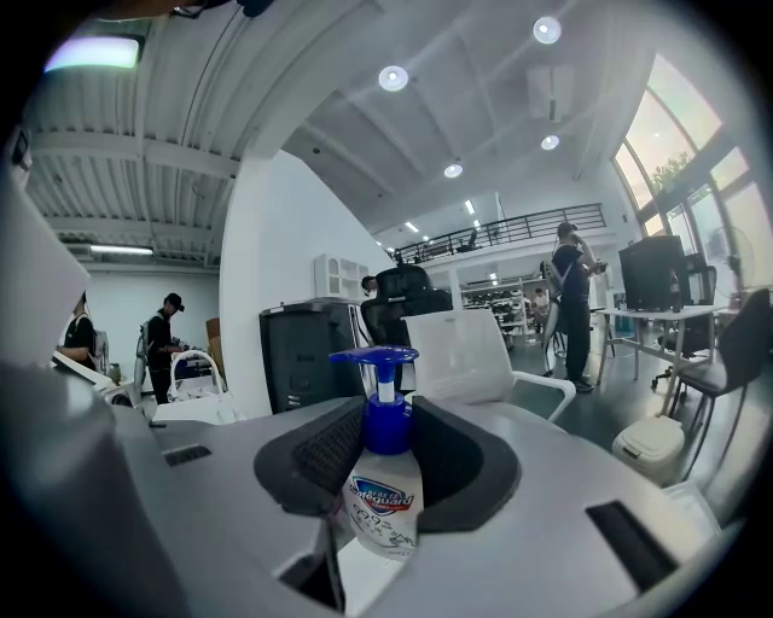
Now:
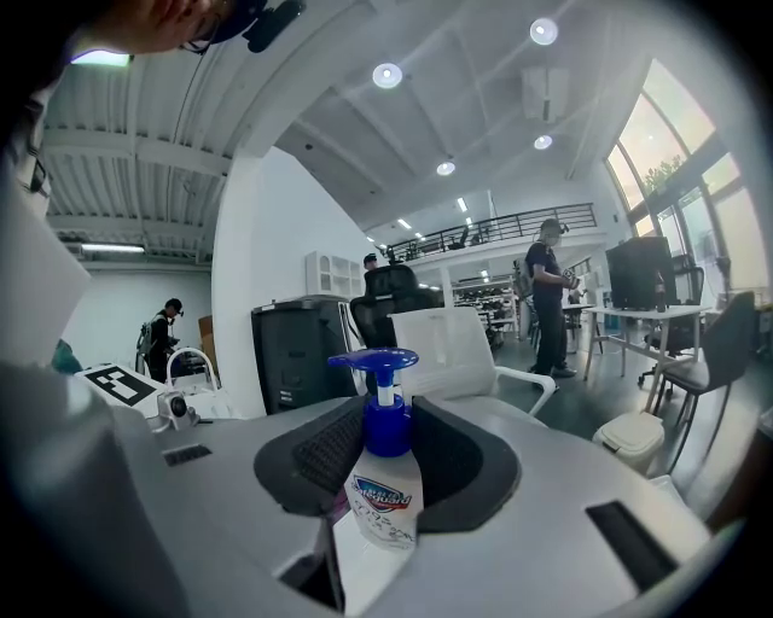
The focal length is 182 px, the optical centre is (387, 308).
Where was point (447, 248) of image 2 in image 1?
[455, 250]
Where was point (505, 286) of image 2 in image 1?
[514, 289]
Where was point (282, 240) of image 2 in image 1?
[290, 243]
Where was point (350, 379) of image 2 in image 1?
[360, 384]
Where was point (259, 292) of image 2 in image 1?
[267, 295]
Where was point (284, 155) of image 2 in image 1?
[292, 158]
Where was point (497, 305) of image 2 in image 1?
[506, 309]
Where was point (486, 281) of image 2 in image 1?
[495, 284]
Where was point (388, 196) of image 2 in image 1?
[395, 199]
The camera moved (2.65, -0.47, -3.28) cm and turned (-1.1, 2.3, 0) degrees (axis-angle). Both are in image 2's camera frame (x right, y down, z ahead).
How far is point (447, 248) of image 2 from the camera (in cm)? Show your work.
In image 1: (455, 250)
Lens distortion: small
Corrected for the turn = (455, 250) rotated by (1.1, -2.3, 0) degrees = (447, 247)
Shift in y = 247 - 248 = -1 px, too small to triangulate
Depth by eye ≈ 617.5 cm
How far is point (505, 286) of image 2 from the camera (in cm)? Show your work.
In image 1: (514, 289)
Lens distortion: too large to triangulate
Depth by eye ≈ 538.7 cm
